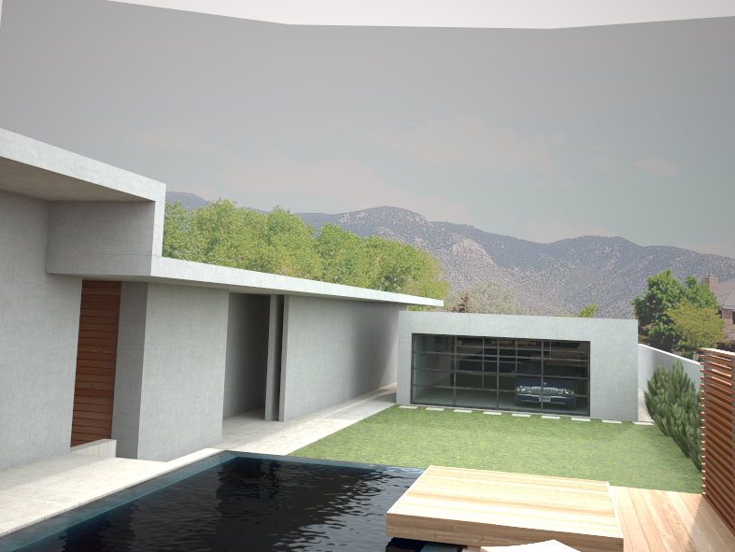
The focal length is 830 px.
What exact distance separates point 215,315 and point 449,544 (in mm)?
8886

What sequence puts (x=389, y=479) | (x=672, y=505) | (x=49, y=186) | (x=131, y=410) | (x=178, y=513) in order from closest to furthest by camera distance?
1. (x=178, y=513)
2. (x=49, y=186)
3. (x=672, y=505)
4. (x=389, y=479)
5. (x=131, y=410)

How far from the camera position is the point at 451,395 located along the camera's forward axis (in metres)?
24.9

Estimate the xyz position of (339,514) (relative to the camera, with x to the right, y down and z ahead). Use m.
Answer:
(-0.29, 2.38, 8.47)

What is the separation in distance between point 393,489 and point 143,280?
5.05 meters

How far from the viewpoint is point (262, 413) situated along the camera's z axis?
21145 millimetres

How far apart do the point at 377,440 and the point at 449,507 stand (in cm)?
978

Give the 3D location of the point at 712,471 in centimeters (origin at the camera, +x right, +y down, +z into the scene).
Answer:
(392, 221, 982)

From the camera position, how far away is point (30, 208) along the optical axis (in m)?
9.95

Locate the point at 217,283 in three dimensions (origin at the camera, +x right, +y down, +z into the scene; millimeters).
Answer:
(-2250, 112, 12279)

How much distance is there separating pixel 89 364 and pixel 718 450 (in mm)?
9301

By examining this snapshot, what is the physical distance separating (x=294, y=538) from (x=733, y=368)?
15.3 feet

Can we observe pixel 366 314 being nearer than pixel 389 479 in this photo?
No

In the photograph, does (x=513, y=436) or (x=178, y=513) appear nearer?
(x=178, y=513)

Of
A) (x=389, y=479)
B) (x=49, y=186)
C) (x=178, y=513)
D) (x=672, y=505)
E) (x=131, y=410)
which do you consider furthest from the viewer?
(x=131, y=410)

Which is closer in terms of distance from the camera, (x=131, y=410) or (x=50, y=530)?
(x=50, y=530)

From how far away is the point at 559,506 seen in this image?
322 inches

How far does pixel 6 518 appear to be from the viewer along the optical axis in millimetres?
7612

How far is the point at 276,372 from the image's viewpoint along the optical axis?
66.0ft

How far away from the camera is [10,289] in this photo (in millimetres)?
9661

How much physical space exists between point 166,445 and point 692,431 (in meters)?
9.44

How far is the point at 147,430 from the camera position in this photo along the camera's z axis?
43.0 feet

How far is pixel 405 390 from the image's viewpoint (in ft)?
82.3
